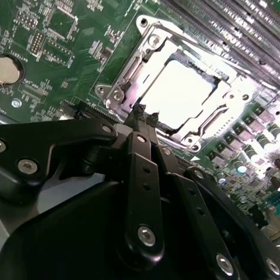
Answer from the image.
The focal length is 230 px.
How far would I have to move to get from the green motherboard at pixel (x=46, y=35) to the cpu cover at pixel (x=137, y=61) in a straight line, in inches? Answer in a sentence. The straight-line distance between the green motherboard at pixel (x=46, y=35) and the cpu cover at pixel (x=137, y=61) is 2.6in.
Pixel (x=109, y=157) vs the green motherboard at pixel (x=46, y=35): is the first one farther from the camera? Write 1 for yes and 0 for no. 0
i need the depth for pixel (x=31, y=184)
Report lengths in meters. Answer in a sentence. Looking through the camera, pixel (x=31, y=184) is about 0.066m away.
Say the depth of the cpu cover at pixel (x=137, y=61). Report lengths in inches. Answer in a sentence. The cpu cover at pixel (x=137, y=61) has a depth from the camera of 6.2in.
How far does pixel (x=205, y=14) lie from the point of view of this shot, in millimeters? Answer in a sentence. From the viewpoint of this photo, pixel (x=205, y=14) is 147mm away.
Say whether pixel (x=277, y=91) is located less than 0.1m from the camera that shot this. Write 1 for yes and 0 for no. 0
